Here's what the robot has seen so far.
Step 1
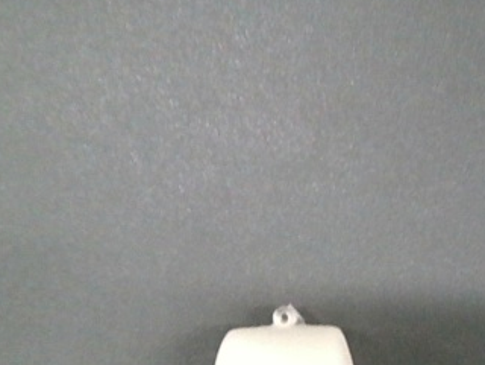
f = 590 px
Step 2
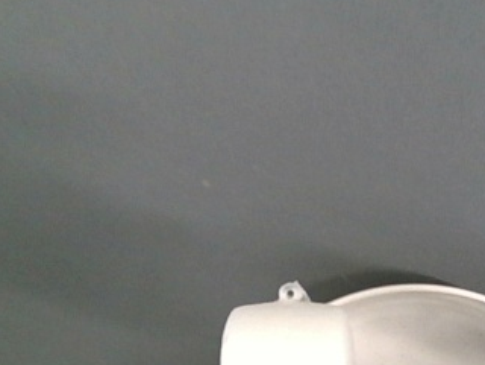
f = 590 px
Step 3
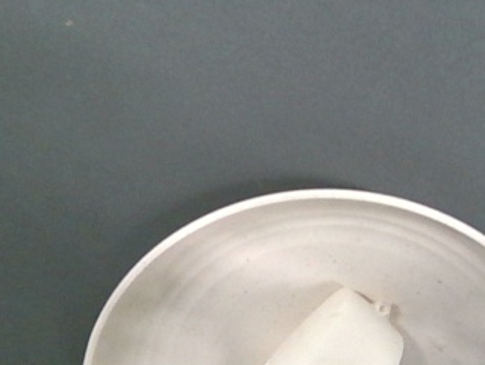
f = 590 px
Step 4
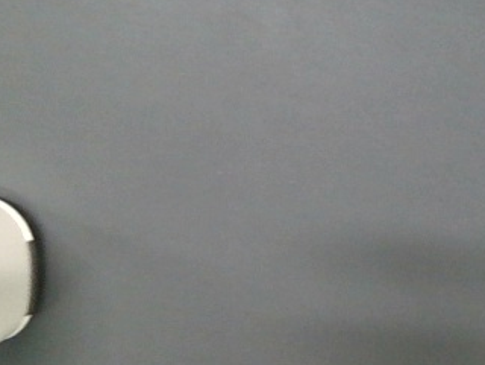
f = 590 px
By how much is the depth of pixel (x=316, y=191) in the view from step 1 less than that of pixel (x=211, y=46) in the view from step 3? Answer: 0.058 m
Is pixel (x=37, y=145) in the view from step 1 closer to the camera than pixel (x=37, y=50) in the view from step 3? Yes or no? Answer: yes
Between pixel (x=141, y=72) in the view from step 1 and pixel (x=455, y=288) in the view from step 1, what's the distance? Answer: 0.108 m
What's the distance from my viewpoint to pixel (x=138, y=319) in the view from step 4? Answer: 0.544 m
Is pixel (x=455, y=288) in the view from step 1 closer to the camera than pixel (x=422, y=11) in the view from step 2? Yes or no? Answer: yes
